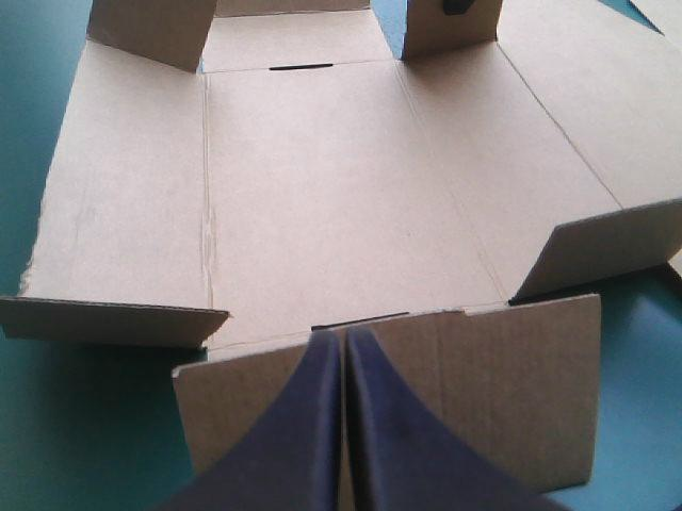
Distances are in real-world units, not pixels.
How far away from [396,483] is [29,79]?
53.8 cm

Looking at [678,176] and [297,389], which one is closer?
[297,389]

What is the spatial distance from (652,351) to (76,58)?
1.729 feet

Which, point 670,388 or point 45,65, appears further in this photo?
point 45,65

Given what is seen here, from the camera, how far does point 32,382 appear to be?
0.293m

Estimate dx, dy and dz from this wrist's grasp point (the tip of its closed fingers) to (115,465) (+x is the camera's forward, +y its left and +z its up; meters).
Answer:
(0.144, 0.111, -0.086)

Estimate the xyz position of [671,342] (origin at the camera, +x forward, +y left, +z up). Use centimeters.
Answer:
(30.3, -19.1, -6.5)

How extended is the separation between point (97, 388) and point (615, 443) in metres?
0.272

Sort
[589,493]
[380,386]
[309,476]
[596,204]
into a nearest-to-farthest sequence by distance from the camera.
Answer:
[309,476] < [380,386] < [589,493] < [596,204]

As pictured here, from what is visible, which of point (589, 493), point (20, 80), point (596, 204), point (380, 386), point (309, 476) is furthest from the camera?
point (20, 80)

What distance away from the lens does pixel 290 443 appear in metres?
0.074

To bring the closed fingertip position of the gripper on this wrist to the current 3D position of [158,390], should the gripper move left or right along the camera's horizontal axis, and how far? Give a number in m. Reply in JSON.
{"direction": "left", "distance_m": 0.099}

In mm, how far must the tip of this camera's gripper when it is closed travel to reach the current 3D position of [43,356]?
253

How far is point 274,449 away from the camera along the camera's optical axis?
7.2 cm

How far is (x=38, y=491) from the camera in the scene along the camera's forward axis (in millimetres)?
257

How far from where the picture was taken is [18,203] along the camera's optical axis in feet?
1.254

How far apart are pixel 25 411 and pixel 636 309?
35.0cm

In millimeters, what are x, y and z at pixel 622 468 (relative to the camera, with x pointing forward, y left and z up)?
(259, -139, -117)

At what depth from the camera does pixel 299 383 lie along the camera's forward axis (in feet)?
0.300

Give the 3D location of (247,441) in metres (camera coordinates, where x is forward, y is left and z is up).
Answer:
(0.075, 0.013, -0.030)

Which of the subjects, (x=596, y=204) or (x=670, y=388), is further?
(x=596, y=204)

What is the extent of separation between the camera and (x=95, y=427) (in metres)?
0.276

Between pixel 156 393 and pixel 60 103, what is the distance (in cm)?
29.9

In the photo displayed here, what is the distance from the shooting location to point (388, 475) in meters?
0.065

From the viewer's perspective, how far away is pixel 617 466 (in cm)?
26.0

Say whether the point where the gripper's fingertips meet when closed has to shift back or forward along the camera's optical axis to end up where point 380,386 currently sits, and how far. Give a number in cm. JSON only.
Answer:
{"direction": "back", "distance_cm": 3.1}
